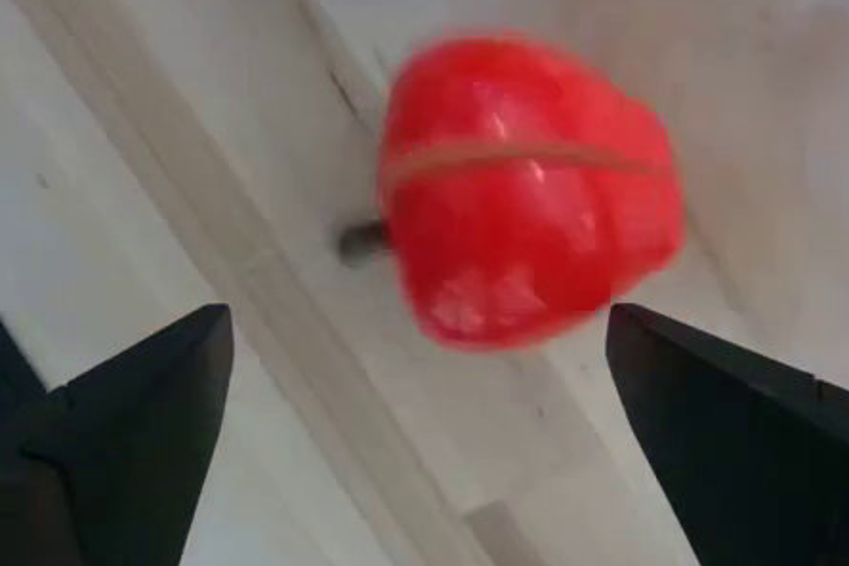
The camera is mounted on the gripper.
Euclidean distance to the shiny red fruit from fingertips: 0.031 m
